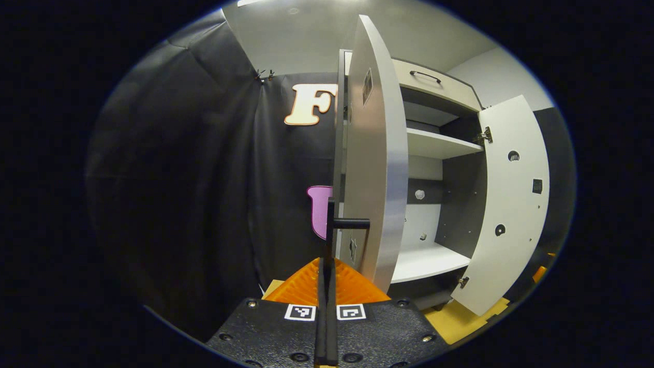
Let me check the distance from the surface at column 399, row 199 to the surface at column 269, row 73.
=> 1.181 m
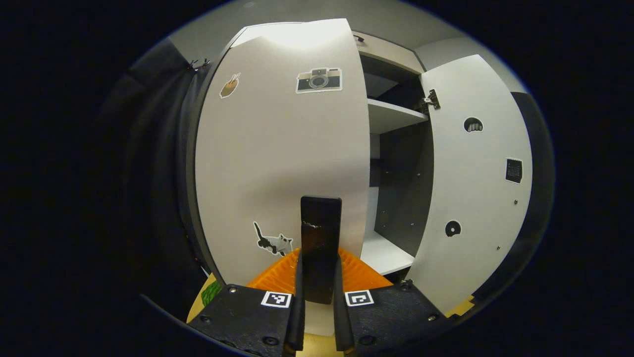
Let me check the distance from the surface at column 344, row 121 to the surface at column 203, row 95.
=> 0.251 m
